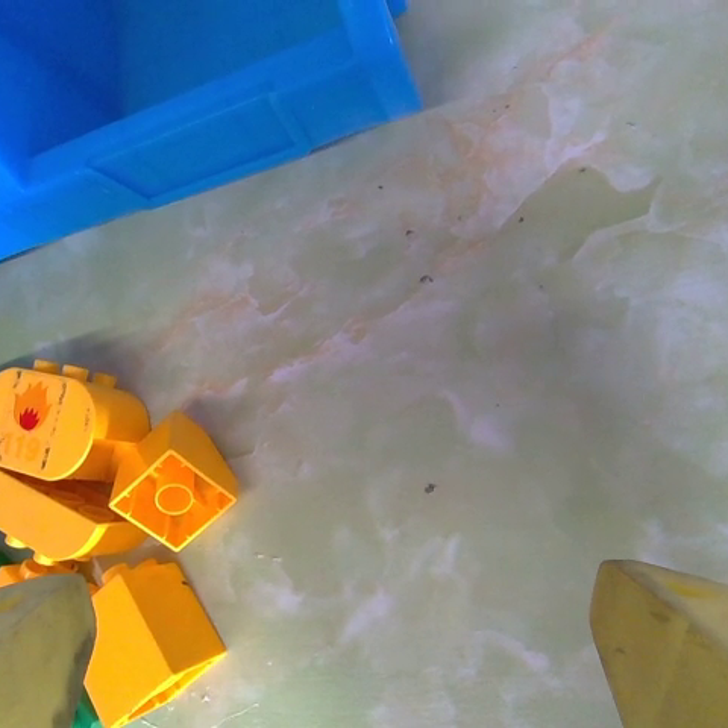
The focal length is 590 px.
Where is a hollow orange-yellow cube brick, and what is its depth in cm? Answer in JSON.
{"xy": [176, 484], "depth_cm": 20.5}
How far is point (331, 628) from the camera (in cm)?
19.7
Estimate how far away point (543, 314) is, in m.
0.19
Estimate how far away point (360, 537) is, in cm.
19.9
